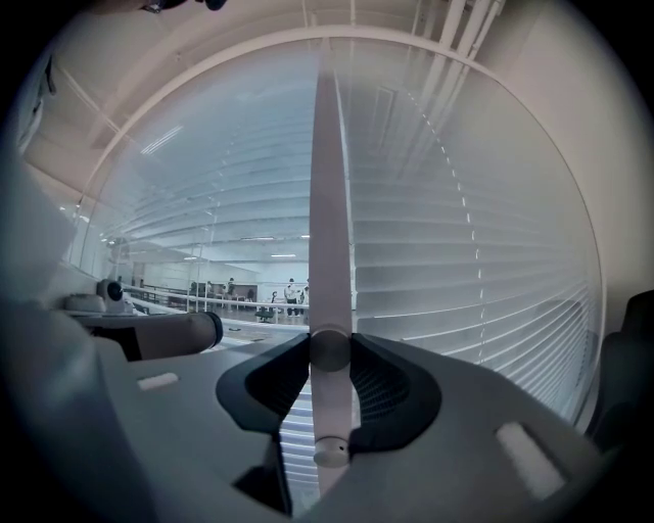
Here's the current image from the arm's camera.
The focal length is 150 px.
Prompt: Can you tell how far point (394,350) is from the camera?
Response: 7.2 centimetres

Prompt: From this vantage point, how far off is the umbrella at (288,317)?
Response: No umbrella visible

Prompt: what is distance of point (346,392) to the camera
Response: 9.5 centimetres

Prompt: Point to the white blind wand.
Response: (329,254)

